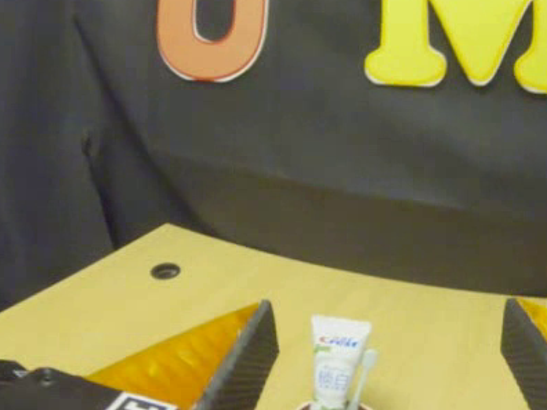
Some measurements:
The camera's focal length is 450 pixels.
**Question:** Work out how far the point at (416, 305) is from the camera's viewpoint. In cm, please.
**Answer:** 62.8

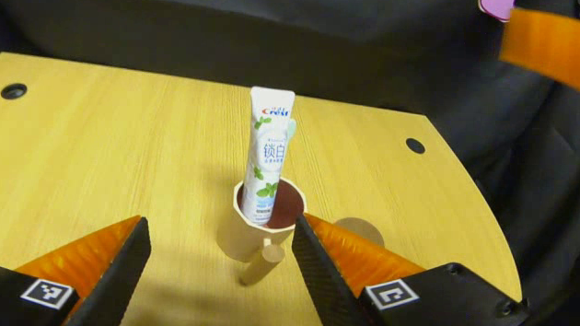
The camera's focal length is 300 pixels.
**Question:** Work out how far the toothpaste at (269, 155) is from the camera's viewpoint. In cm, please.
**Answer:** 22.5

